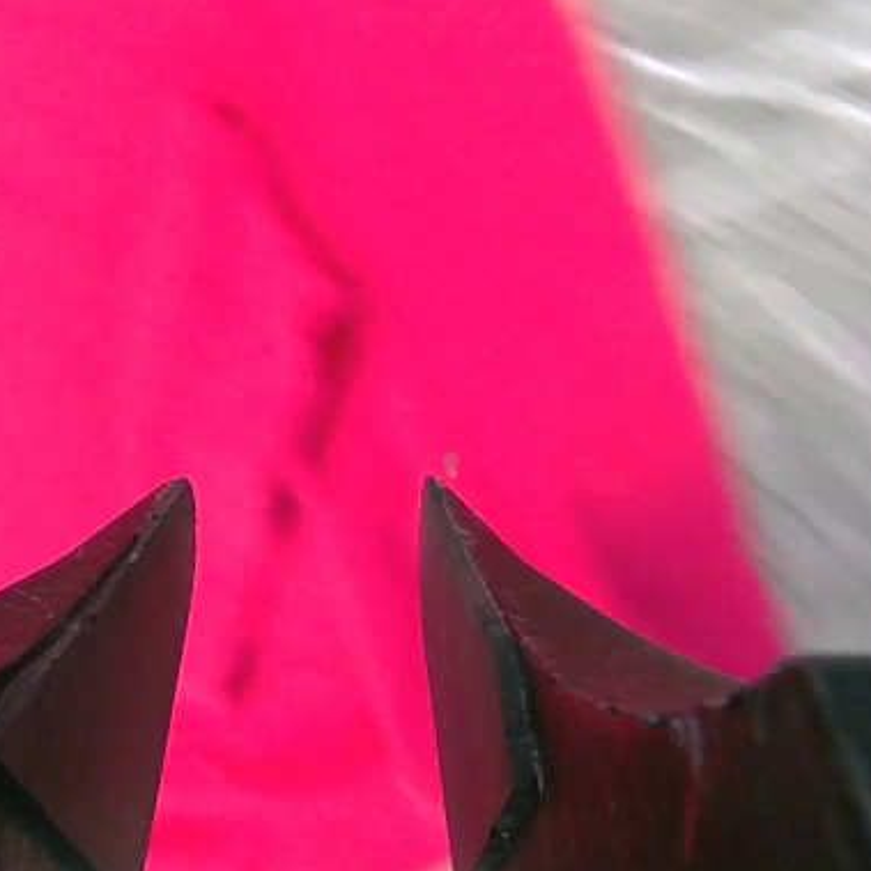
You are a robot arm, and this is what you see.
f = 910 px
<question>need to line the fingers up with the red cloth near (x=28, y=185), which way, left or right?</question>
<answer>Left</answer>
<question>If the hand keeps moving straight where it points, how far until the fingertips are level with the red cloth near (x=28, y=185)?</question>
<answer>5.3 inches</answer>
